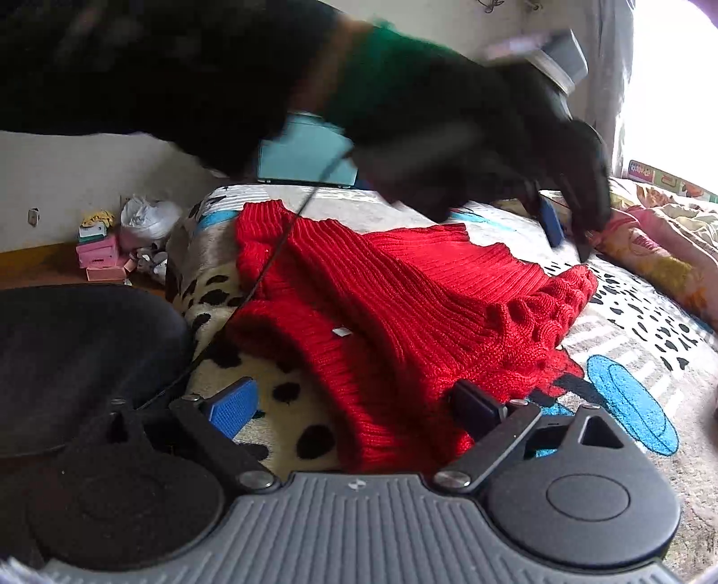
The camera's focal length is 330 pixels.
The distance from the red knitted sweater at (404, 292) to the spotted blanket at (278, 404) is four inches.
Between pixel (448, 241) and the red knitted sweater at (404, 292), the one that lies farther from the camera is pixel (448, 241).
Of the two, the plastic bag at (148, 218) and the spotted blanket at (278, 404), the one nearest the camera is the spotted blanket.
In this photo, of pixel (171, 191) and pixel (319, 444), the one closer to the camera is pixel (319, 444).
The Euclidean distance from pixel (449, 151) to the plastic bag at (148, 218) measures fifty-eight inches.
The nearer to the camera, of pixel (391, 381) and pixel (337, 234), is pixel (391, 381).
